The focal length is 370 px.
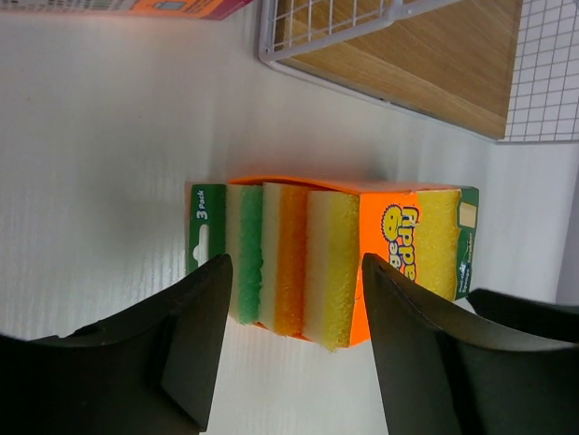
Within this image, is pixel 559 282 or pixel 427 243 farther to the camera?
pixel 559 282

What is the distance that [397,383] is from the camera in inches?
3.76

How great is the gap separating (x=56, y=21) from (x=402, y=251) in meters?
0.169

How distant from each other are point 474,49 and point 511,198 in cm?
20.8

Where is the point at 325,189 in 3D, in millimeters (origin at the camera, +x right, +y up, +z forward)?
(16, 12, 161)

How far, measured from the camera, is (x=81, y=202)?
0.144m

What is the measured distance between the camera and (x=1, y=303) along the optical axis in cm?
13.2

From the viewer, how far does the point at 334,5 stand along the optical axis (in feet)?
0.641

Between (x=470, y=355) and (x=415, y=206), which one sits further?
(x=415, y=206)

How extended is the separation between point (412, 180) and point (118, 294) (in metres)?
0.226

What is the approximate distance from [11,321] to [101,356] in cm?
11.0

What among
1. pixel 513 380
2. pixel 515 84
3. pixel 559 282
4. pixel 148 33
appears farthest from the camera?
pixel 559 282

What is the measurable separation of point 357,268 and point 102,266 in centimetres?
10.7

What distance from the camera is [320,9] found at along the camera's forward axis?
7.45 inches

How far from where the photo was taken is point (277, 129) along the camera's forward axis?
199mm

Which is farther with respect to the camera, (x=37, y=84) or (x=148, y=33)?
(x=148, y=33)

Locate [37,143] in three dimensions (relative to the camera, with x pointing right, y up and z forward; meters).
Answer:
(-0.092, 0.027, 0.132)

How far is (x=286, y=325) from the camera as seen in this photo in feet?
0.560

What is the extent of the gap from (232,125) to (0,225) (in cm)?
10.3

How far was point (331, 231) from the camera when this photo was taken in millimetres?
155

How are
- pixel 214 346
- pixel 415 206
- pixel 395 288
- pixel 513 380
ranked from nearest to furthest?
pixel 513 380 < pixel 395 288 < pixel 214 346 < pixel 415 206

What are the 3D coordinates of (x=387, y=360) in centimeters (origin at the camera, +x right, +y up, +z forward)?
(2.9, -4.2, 10.7)

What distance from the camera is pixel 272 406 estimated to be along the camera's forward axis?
0.744 feet
